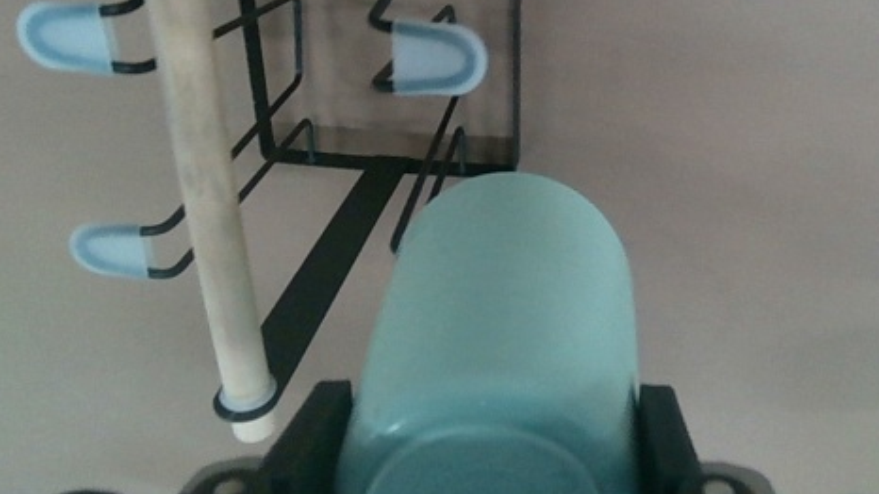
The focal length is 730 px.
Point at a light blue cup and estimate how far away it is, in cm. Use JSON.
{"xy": [487, 466], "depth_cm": 12.4}
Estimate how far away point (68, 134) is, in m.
0.390
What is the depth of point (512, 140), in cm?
37.0
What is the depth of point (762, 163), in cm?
36.5
